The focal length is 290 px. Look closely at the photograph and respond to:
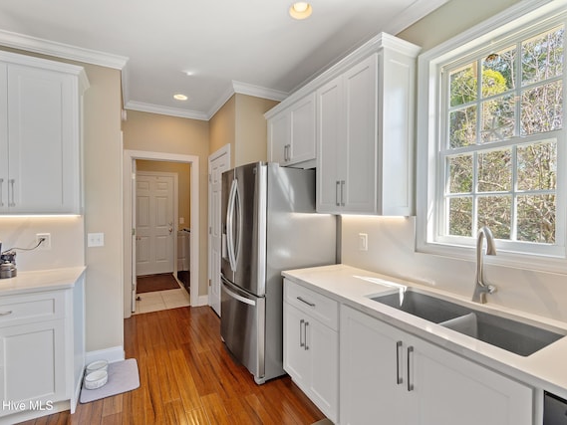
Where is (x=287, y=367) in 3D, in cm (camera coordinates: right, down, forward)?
(3, 121, 227)

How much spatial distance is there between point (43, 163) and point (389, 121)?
8.08 ft

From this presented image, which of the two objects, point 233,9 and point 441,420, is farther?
point 233,9

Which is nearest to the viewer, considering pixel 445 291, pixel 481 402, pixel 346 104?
pixel 481 402

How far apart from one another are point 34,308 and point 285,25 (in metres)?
2.58

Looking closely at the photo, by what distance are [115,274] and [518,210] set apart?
120 inches

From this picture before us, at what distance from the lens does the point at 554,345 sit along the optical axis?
1.11 m

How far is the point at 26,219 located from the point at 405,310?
290 cm

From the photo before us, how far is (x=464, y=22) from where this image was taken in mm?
1721

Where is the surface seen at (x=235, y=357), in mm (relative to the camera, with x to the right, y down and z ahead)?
(-443, 1346, 2695)

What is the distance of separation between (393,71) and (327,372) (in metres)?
1.96

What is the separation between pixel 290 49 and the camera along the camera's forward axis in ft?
8.10

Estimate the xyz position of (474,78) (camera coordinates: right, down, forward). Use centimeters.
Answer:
(116, -82, 179)

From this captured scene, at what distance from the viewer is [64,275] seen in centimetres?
218

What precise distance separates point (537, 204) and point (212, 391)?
2.42m

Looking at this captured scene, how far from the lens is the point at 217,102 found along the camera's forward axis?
143 inches

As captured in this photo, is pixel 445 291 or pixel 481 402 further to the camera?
pixel 445 291

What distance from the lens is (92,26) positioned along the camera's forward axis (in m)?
2.16

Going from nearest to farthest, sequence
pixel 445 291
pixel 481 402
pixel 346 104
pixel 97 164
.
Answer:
pixel 481 402, pixel 445 291, pixel 346 104, pixel 97 164

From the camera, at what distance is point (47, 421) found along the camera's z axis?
1.91 m

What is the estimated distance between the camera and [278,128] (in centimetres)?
304

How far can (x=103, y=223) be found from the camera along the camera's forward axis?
8.53 feet

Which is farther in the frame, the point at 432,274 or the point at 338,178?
the point at 338,178
